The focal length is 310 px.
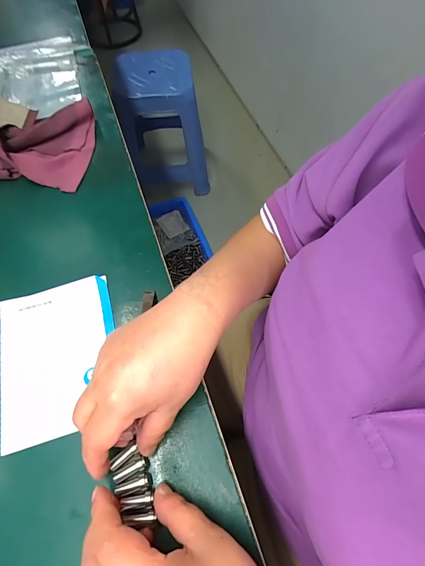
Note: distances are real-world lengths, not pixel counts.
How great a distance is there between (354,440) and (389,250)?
0.392 ft

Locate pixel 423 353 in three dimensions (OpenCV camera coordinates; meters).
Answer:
(0.122, 0.040, 0.177)

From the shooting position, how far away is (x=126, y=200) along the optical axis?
37.6 centimetres

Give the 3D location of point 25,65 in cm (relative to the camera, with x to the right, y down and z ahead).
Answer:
(-29.3, -34.2, 48.0)

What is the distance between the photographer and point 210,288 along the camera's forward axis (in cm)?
23.2

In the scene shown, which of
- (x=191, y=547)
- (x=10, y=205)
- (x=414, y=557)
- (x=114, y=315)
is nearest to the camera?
(x=414, y=557)

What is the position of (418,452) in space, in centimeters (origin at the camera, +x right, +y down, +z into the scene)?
(11.0, 9.0, 16.3)

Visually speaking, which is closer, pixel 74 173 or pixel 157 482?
pixel 157 482

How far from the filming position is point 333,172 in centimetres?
23.5

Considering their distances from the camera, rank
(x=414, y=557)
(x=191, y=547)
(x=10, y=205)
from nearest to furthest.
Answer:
1. (x=414, y=557)
2. (x=191, y=547)
3. (x=10, y=205)

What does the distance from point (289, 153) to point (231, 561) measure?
162.8 centimetres

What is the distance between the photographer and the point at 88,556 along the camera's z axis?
18.0 cm

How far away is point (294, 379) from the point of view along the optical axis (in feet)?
0.748

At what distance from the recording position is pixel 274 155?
58.67 inches

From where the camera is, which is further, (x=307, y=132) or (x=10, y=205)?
(x=307, y=132)

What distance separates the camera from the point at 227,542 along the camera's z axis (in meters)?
0.188

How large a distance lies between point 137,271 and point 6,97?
1.120 feet

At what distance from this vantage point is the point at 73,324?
0.300 metres

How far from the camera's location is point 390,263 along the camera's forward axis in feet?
0.626

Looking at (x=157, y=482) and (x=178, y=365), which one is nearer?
(x=178, y=365)

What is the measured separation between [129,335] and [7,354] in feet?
0.497

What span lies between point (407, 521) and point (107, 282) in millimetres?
291

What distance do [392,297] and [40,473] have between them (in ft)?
0.955
